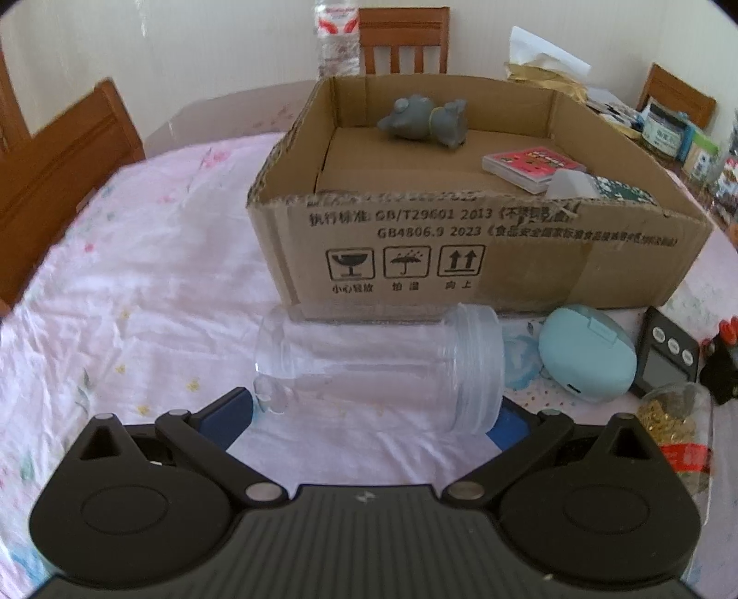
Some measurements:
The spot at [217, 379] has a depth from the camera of 6.4 in.
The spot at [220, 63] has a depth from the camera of 37.2 in.
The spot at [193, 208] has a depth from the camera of 10.2 in.
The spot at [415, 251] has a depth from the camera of 5.5 in.
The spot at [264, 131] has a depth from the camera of 14.5 in.
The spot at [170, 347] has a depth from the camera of 6.8 in.
